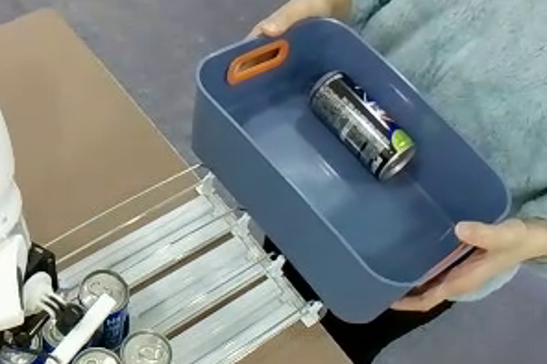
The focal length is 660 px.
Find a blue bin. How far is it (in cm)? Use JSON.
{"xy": [383, 235], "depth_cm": 66.5}
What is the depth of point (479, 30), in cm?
62.5
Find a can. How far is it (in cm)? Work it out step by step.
Location: (342, 106)
Edges: (318, 82), (403, 167)
Span in pixels = sqrt((403 - 318)**2 + (167 - 82)**2) = 120 px
True span ~ 13.0 cm
Distance from the camera = focal length * true span / span in pixels = 660 * 13.0 / 120 = 71.5 cm
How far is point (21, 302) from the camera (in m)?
0.476
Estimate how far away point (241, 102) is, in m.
0.678
